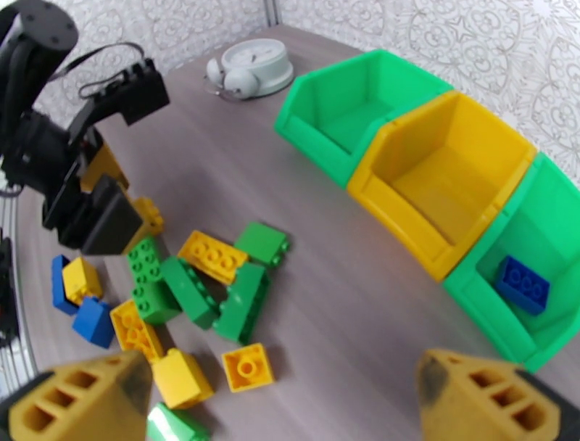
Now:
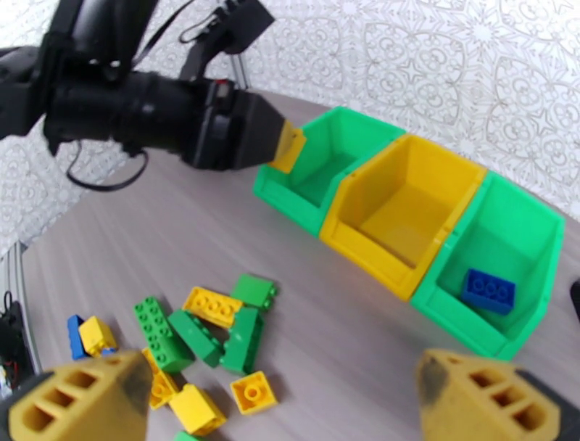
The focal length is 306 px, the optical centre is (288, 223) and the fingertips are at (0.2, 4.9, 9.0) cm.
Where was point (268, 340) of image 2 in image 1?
[272, 304]
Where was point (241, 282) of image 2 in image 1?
[248, 230]
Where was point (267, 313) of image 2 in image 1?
[276, 272]
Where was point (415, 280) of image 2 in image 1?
[453, 259]
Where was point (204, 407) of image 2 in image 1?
[188, 380]
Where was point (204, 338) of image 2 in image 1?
[197, 295]
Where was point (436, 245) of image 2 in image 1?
[483, 222]
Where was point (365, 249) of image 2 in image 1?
[399, 213]
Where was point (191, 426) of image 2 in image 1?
[172, 399]
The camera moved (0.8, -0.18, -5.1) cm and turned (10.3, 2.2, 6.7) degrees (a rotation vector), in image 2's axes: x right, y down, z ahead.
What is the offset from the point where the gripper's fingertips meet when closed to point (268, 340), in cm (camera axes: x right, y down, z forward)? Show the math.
Match in image 1: (272, 304)
Lens distortion: too large to triangulate
Depth ≈ 28.9 cm
Right of the camera ≈ -2.0 cm
Down from the camera ≈ 11.7 cm
From the fingertips = (right, down, depth) − fingertips = (-2.0, 11.7, 28.9) − (0.2, 4.9, 9.0) = (-2.2, 6.8, 19.9) cm
Would the fingertips close on that exact spot? no
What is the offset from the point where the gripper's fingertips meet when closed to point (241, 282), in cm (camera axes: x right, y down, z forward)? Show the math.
Match in image 1: (248, 230)
Lens distortion: small, but the parallax is too slight for a reliable depth
Depth ≈ 32.6 cm
Right of the camera ≈ -5.1 cm
Down from the camera ≈ 6.5 cm
From the fingertips = (right, down, depth) − fingertips = (-5.1, 6.5, 32.6) − (0.2, 4.9, 9.0) = (-5.3, 1.6, 23.6) cm
Would the fingertips close on that exact spot? no
